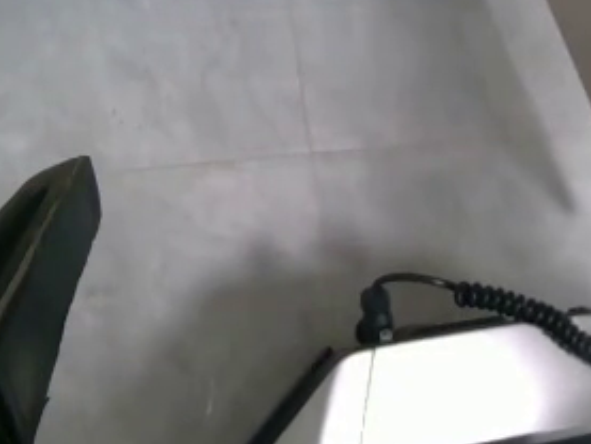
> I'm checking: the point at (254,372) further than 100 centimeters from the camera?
Nope
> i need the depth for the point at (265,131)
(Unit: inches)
Roughly 32 inches from the viewpoint.
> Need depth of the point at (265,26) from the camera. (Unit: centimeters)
Its depth is about 84 centimeters.
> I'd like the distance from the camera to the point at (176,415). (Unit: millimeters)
It's 755 millimeters away.
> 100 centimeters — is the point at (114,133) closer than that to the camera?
Yep
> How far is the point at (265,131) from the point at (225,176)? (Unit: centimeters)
Roughly 7 centimeters in a straight line.
